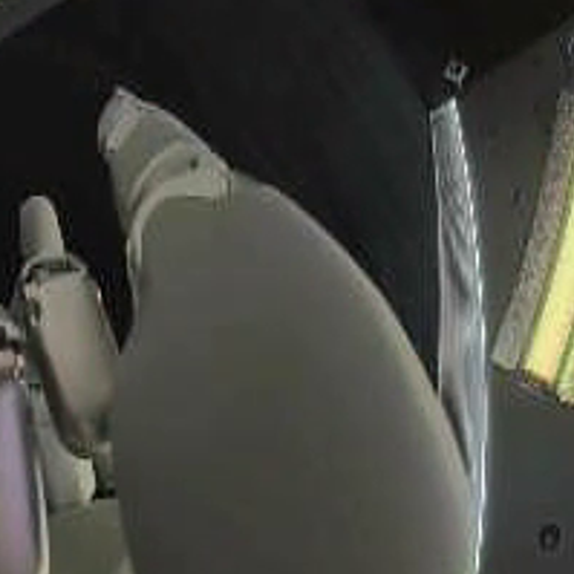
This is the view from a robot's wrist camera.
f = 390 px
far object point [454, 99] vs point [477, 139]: Point [454, 99].
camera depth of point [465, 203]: 1.92 meters.
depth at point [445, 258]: 1.82 meters.
